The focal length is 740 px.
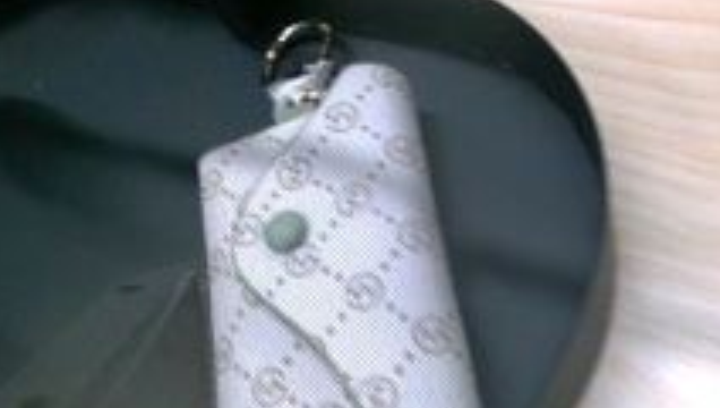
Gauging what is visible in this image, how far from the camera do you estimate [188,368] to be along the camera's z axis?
0.092m

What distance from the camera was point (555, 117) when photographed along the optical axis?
0.193 meters

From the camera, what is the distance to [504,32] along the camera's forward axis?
18.9 centimetres

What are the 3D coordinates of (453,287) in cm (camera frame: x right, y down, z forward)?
(2.2, 2.0, 17.2)

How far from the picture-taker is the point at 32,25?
0.303 m

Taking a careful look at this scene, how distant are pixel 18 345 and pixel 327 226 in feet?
0.391

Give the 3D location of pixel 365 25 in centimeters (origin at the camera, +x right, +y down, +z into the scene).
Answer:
(0.2, -5.4, 23.0)

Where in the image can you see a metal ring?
(297, 39)

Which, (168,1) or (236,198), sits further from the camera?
(168,1)

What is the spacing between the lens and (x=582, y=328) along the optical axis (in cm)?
14.5

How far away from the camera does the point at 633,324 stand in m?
0.165

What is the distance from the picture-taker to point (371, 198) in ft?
0.575

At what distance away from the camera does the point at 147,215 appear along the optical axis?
235 millimetres

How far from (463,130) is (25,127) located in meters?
0.166

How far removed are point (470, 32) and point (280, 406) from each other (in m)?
0.110

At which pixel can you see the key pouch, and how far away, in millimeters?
(337, 294), 167 millimeters

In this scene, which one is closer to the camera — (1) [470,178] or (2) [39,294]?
(1) [470,178]

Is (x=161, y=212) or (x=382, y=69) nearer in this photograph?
(x=382, y=69)

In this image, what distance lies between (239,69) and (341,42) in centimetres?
3.6
